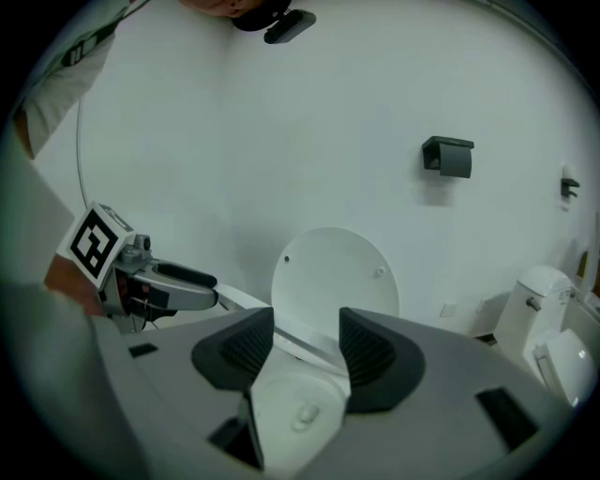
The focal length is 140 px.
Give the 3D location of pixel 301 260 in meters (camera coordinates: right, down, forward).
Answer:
(-0.009, 0.061, 0.386)

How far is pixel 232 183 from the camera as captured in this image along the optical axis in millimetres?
754

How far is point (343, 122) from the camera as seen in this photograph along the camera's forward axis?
0.469m

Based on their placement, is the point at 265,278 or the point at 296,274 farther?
the point at 265,278

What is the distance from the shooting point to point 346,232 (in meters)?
0.319

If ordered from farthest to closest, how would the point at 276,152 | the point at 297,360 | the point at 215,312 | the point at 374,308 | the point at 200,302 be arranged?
1. the point at 215,312
2. the point at 276,152
3. the point at 297,360
4. the point at 374,308
5. the point at 200,302

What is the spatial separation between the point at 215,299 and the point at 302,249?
0.862 ft

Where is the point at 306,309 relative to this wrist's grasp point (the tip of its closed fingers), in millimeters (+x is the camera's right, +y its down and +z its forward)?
(11, 159, 283)

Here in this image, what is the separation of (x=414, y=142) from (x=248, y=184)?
31.24 inches

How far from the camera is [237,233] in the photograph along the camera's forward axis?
0.844 metres

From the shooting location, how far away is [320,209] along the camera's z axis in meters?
0.614

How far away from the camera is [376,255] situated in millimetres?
285

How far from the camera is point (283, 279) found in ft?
1.365

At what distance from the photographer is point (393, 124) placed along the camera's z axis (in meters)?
0.404

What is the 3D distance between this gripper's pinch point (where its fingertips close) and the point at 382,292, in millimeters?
259

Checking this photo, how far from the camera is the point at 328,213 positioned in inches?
23.86

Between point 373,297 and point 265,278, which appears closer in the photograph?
point 373,297

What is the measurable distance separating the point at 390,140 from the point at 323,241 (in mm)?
484

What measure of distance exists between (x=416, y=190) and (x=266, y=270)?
862 millimetres

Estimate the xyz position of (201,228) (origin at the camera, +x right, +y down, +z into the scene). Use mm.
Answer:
(-547, -51, 649)

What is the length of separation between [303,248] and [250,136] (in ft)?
2.228

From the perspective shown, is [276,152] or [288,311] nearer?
[288,311]

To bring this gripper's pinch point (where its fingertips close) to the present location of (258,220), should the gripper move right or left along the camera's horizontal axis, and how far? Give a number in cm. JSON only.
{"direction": "left", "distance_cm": 24.9}

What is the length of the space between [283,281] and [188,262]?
546 mm

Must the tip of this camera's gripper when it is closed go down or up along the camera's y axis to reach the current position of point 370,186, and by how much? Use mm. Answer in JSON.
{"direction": "up", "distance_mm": 259}

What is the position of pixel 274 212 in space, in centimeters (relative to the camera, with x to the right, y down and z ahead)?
(-15.5, -13.1, 70.4)

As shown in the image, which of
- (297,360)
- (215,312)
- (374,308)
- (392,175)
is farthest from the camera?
(215,312)
